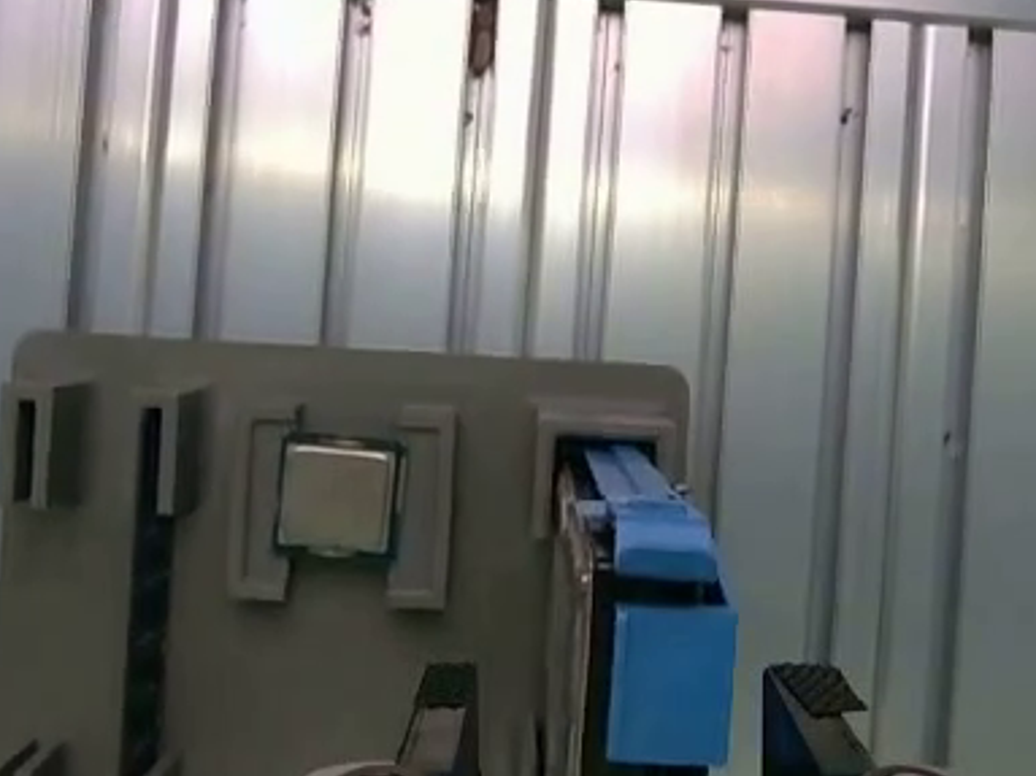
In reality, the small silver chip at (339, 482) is 0.033 metres wide.
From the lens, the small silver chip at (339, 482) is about 0.314 metres away.
